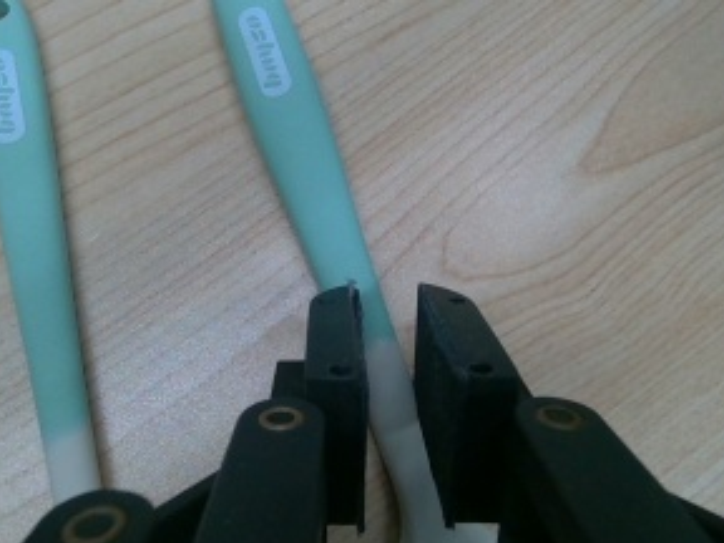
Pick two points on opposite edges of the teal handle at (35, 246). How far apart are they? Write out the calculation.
Physical size ≈ 1.3 cm
Edges: (5, 251), (67, 241)
Size in pixels = √((67 − 5)² + (251 − 241)²) = 63 px
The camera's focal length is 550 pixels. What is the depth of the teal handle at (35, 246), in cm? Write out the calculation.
Distance from the camera = focal length × physical size / size in pixels = 550 × 1.3 / 63 = 11.3 cm
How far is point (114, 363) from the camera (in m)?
0.113
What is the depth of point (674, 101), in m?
0.132
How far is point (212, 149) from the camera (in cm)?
12.5
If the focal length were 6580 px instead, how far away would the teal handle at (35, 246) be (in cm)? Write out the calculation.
Distance from the camera = focal length × physical size / size in pixels = 6580 × 1.3 / 63 = 135.8 cm
